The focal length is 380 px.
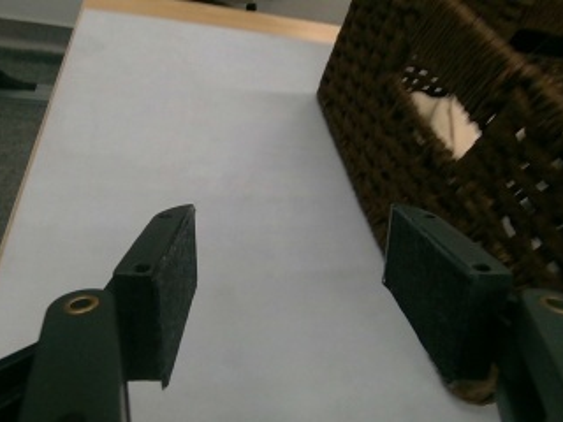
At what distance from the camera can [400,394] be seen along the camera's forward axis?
188mm

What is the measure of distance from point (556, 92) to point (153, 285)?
160 mm

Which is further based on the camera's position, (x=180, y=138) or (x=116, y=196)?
(x=180, y=138)

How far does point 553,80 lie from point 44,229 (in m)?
0.439

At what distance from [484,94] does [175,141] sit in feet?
0.606

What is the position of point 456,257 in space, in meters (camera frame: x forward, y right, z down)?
(0.078, 0.034, 0.009)

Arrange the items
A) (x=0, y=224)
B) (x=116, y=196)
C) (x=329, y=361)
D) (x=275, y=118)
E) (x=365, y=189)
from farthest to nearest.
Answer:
(x=0, y=224) → (x=275, y=118) → (x=365, y=189) → (x=116, y=196) → (x=329, y=361)

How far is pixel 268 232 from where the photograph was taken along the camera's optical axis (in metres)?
0.230

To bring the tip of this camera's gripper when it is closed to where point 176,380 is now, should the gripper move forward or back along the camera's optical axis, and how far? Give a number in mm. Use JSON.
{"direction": "forward", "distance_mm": 50}

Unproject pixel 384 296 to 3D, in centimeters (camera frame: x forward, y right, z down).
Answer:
(22.3, 5.8, 4.9)

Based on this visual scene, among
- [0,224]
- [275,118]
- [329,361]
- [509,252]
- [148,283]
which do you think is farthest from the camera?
[0,224]

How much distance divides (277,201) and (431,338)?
0.563 ft

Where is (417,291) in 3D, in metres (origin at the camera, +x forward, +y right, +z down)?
(0.090, 0.031, 0.018)

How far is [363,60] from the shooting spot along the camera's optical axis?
0.269 m

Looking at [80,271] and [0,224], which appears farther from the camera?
[0,224]

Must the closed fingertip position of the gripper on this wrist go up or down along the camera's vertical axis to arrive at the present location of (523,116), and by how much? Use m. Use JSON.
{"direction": "up", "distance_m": 0.044}

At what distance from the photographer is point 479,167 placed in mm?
178

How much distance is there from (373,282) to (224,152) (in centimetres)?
13.1

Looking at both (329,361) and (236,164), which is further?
(236,164)

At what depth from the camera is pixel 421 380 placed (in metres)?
0.196

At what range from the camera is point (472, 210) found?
0.597 feet

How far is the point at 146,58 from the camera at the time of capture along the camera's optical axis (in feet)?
1.040

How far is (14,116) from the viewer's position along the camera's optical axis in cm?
108.1

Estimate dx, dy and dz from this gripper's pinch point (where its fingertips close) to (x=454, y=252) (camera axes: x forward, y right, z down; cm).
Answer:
(-3.4, 3.4, 0.1)

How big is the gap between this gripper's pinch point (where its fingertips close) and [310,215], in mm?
136

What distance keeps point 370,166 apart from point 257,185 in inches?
2.95

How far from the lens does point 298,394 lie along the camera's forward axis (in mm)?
175
